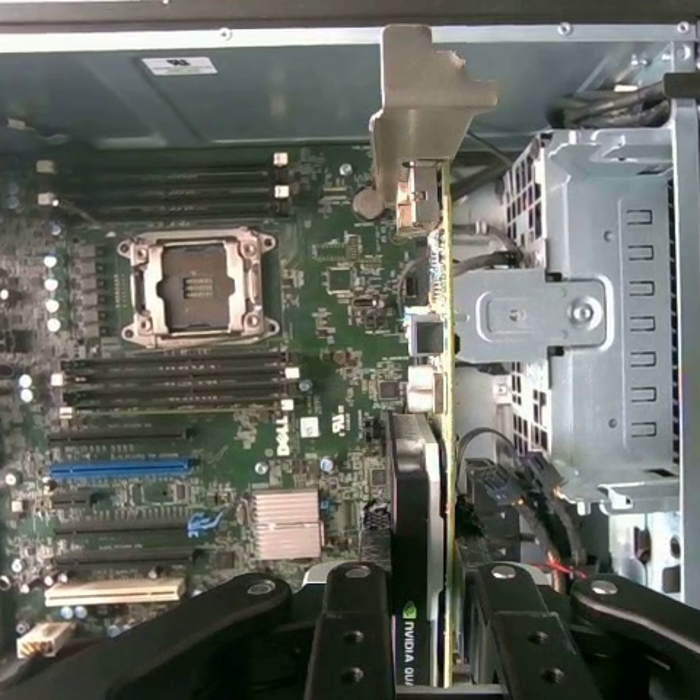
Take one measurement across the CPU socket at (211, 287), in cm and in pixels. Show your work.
Actual size: about 8.5 cm
Edge pixels: (131, 291), (262, 285)
Size in the image = sqrt((262 - 131)^2 + (291 - 285)^2) = 131 px
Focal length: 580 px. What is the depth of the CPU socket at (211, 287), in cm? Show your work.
Distance = focal length * actual size / size in the image = 580 * 8.5 / 131 = 37.6 cm
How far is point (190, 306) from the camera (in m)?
0.373
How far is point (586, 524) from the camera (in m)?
0.305
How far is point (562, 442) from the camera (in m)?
0.308
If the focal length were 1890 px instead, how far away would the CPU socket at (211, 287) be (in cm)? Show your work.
Distance = focal length * actual size / size in the image = 1890 * 8.5 / 131 = 122.6 cm
